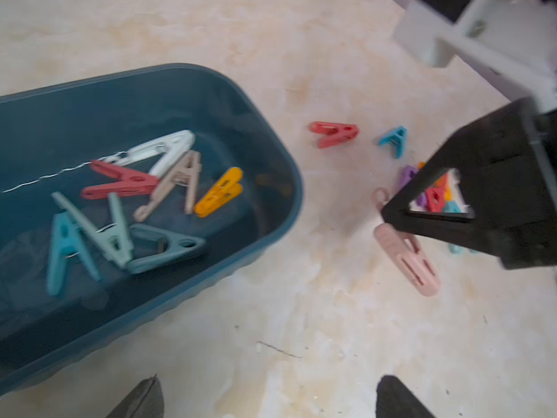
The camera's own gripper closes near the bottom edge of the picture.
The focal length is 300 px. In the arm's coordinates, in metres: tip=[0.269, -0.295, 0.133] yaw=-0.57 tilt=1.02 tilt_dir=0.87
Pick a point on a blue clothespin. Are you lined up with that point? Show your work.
Blue clothespin: at (66, 241)
Where the gripper would land if lowered straight down: (225, 410)
Offset right in the picture ≈ -0.121 m
Offset up in the picture ≈ 0.097 m
Picture right, in the arm's axes = (cos(yaw), sin(yaw)) = (cos(-0.57), sin(-0.57)) = (0.842, -0.540)
Picture up, in the arm's axes = (-sin(yaw), cos(yaw)) = (0.540, 0.842)
Move = offset right · picture right + offset up · picture up = -0.121 · (0.842, -0.540) + 0.097 · (0.540, 0.842) = (-0.050, 0.147) m
Target = tip + move = (0.269, -0.295) + (-0.050, 0.147) = (0.219, -0.148) m
Distance to move = √((-0.050)² + 0.147²) = 0.155 m
Lined up (within 0.02 m)? 0.155 ≥ 0.02, so no
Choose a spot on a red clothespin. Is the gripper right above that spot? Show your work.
Red clothespin: at (339, 132)
Where the gripper would land if lowered straight down: (225, 410)
Offset right in the picture ≈ 0.109 m
Offset up in the picture ≈ 0.250 m
Picture right, in the arm's axes = (cos(yaw), sin(yaw)) = (cos(-0.57), sin(-0.57)) = (0.842, -0.540)
Picture up, in the arm's axes = (-sin(yaw), cos(yaw)) = (0.540, 0.842)
Move = offset right · picture right + offset up · picture up = 0.109 · (0.842, -0.540) + 0.250 · (0.540, 0.842) = (0.227, 0.152) m
Target = tip + move = (0.269, -0.295) + (0.227, 0.152) = (0.496, -0.143) m
Distance to move = √(0.227² + 0.152²) = 0.273 m
Lined up (within 0.02 m)? 0.273 ≥ 0.02, so no
